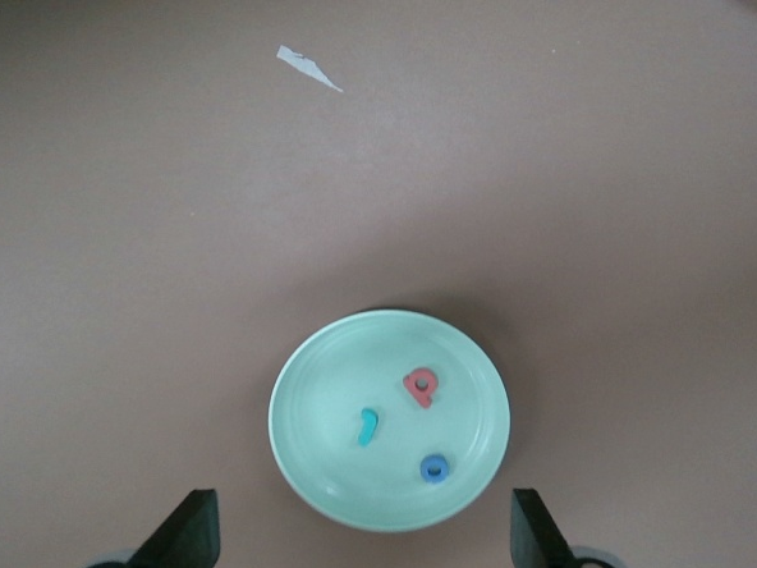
the round pale mint-green shallow plate at x=390, y=435 ahead of fingertips along the gripper's pointing direction: 26.1 centimetres.
hand lateral shift for the round pale mint-green shallow plate at x=390, y=435: Right by 0.4 centimetres.
